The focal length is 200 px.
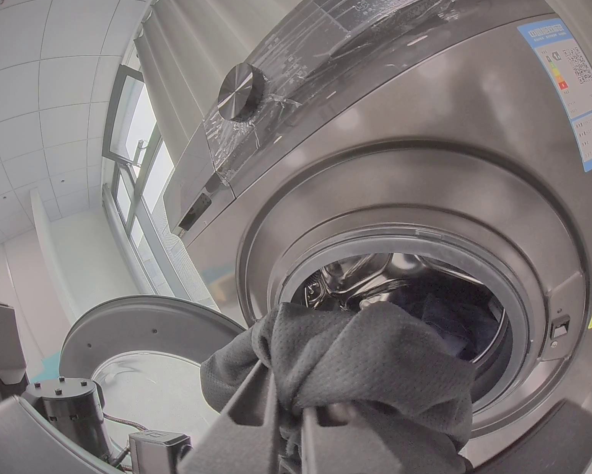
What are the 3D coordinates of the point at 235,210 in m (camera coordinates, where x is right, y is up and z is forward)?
(-0.075, 0.033, 0.237)

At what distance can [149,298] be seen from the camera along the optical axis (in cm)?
25.6

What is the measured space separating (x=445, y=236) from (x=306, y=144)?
0.135m

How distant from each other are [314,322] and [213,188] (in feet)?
0.729

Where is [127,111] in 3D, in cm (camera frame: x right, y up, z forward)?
(-197.6, 153.2, 166.3)

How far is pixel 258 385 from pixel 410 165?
16.5 cm

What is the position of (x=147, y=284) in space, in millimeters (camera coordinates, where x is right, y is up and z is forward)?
(-2552, -803, 2824)

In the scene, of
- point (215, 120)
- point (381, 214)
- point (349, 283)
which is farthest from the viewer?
point (349, 283)

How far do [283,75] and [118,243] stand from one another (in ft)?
13.445

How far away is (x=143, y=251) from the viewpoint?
269.7cm

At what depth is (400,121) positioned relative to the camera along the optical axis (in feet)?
0.395

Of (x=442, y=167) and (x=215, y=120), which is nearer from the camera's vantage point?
(x=442, y=167)

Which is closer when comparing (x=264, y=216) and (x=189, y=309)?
(x=264, y=216)

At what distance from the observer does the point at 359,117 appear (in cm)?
13.3

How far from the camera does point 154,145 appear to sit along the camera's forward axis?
5.405 feet

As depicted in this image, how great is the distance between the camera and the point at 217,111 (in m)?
0.203

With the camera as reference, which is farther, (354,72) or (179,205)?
(179,205)

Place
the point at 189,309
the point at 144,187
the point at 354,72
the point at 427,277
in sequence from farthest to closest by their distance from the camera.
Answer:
the point at 144,187
the point at 427,277
the point at 189,309
the point at 354,72

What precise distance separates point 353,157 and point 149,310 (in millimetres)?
326

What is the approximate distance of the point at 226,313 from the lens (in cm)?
35.8

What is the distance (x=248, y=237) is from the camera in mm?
247

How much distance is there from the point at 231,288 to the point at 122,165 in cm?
318.3

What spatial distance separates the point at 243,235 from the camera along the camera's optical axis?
0.246 meters
